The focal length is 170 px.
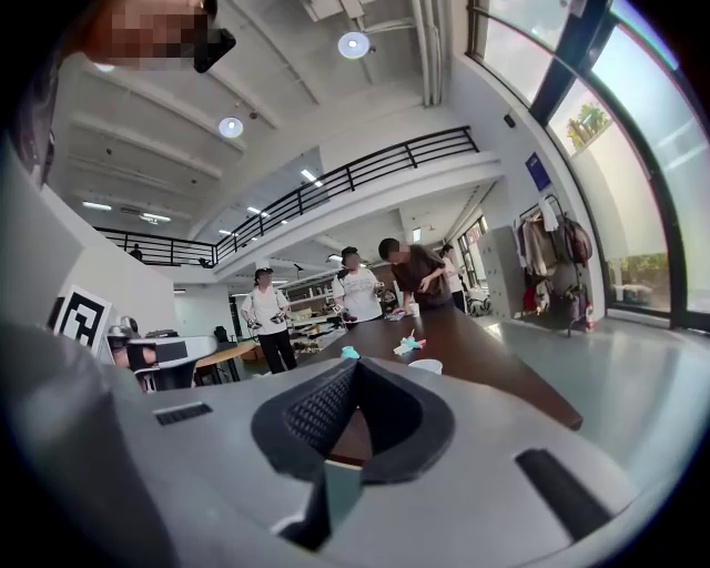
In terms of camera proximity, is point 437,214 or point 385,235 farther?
point 385,235

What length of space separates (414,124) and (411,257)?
11.157ft

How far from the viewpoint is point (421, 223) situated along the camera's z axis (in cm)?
437.5

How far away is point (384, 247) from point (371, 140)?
10.712 feet

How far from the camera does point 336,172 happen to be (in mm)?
3229

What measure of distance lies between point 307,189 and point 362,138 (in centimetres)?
170.9

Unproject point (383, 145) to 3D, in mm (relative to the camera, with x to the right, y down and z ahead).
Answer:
(527, -2703, 2916)

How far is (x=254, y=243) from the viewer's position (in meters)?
3.693

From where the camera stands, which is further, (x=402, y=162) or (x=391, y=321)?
(x=402, y=162)

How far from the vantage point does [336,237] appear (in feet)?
14.255

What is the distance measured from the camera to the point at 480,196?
2.850 m

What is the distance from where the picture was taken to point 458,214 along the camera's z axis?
4150 millimetres

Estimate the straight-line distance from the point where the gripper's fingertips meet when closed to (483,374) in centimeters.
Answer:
42.3

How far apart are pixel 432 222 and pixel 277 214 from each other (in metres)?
4.177

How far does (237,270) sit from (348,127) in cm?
474.5

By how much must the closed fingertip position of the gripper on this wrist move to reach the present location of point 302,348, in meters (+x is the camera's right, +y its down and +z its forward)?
(-1.322, 1.685, 3.599)

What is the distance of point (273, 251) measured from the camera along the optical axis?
3590 millimetres

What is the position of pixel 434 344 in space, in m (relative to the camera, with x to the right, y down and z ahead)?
(0.302, 0.268, 0.598)

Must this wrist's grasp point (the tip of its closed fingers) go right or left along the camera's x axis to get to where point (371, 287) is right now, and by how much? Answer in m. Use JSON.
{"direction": "right", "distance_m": 0.158}

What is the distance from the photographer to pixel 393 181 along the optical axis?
2.585 m

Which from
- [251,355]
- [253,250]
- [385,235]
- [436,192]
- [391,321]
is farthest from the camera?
[385,235]

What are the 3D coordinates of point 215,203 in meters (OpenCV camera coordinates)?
(-5.087, -2.616, 4.625)

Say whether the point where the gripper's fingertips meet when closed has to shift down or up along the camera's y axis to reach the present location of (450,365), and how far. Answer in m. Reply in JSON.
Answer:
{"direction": "down", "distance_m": 0.206}

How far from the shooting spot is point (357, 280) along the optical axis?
185.7 centimetres

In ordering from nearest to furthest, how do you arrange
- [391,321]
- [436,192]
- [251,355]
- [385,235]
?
1. [391,321]
2. [436,192]
3. [251,355]
4. [385,235]

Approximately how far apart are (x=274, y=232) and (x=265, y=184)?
2.562 m
